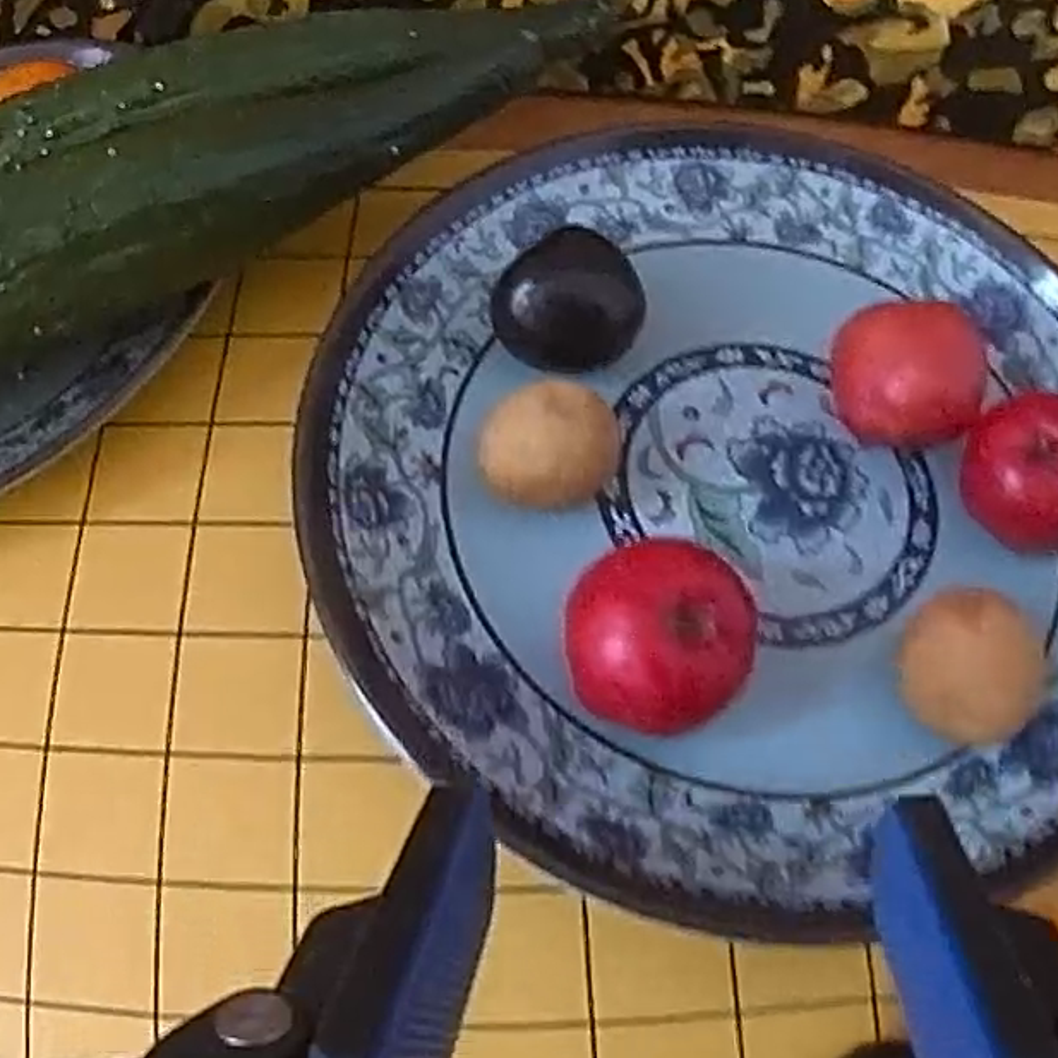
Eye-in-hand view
Operator: Hmm, which would you say is smaller in real life, the plate at pixel (753, 232) or the red fruit at pixel (657, 635)?
Robot: red fruit
Operator: Taking the red apple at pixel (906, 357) as reference, does the red fruit at pixel (657, 635) lie to the right or left of it in the picture?
Robot: left
Operator: Can you tell me if the red apple is narrow enough for a gripper that opens to 1.4cm? Write 1 for yes and 0 for no.
Robot: 0
Operator: To reach the plate at pixel (753, 232), which is stationary, would the red fruit at pixel (657, 635) move closer to the camera or farther from the camera?
Robot: farther
Operator: Does the red fruit at pixel (657, 635) need to move down or up in the image so that it reaches the plate at pixel (753, 232)?
Robot: up
Operator: right or left: to end up in the horizontal centre of the frame, which way does the plate at pixel (753, 232) move?
Robot: left
Operator: Taking the red apple as the starting point, is the red fruit at pixel (657, 635) up or down in the frame?
Robot: down
